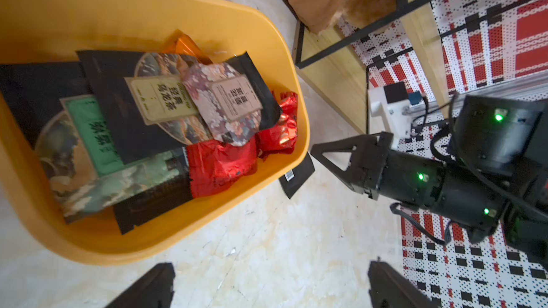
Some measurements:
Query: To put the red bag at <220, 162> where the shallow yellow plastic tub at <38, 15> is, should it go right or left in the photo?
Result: left
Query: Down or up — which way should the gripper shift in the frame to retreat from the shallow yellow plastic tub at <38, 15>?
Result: down
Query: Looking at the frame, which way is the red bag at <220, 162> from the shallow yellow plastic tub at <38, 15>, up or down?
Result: down
